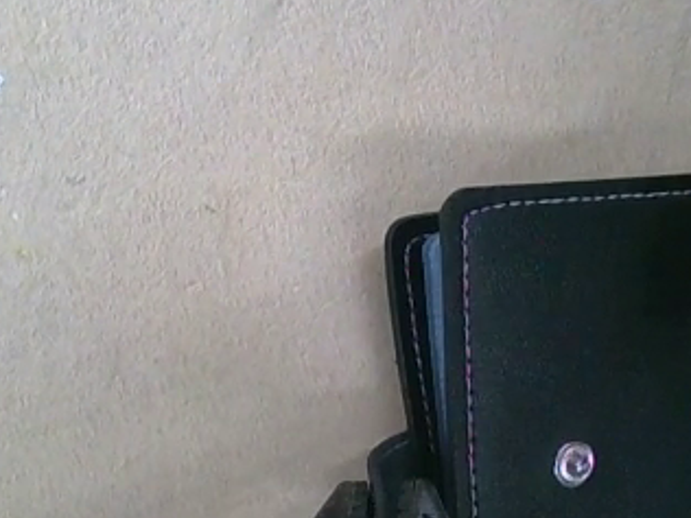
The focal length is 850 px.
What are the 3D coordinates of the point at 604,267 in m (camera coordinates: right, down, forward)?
(0.049, 0.002, 0.158)

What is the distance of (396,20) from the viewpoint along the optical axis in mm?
172

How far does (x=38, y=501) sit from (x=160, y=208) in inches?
2.47

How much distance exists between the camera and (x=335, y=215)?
0.174m

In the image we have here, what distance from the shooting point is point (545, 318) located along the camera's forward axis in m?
0.155

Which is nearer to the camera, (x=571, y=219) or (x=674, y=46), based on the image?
(x=571, y=219)

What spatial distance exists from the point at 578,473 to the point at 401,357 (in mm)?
41

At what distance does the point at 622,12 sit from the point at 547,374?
0.259ft

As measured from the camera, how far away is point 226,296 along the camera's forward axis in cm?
17.2

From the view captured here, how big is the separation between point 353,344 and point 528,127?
58mm

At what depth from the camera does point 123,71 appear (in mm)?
165

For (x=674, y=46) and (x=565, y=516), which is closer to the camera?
(x=565, y=516)

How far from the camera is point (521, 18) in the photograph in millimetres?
176

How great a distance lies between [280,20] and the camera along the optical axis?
0.169 meters

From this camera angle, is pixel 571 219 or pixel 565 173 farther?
pixel 565 173

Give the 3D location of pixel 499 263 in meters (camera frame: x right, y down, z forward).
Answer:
(0.028, 0.001, 0.152)

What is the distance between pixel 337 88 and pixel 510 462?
0.261ft

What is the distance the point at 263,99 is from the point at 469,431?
0.244 feet

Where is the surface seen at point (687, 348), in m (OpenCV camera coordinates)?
(0.070, 0.018, 0.166)

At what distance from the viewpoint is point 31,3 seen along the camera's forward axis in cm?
16.2

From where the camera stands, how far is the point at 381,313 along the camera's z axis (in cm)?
17.7
